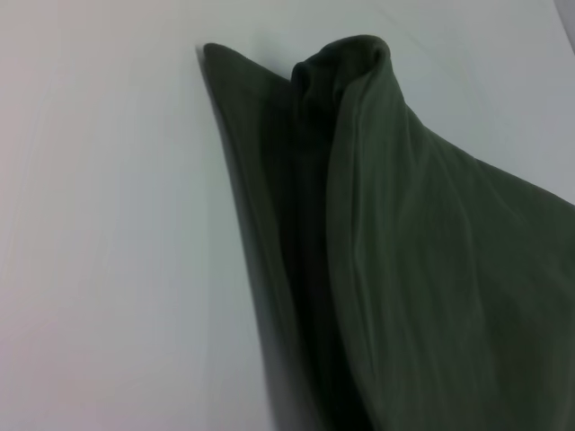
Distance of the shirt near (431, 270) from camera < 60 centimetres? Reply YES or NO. YES
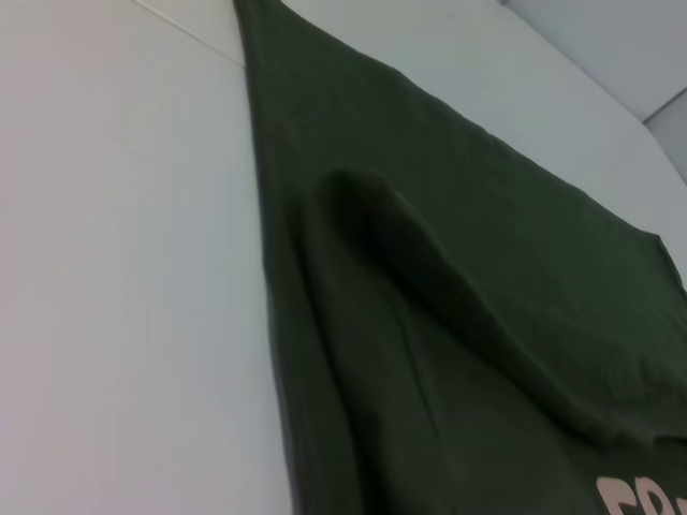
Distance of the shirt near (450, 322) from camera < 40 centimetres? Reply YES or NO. YES
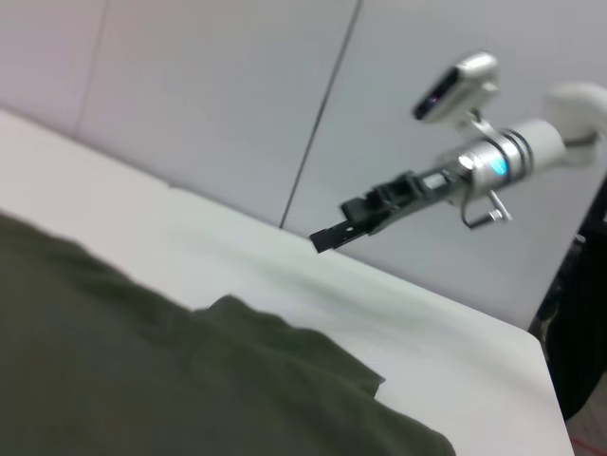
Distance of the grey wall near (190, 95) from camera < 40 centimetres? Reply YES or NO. NO
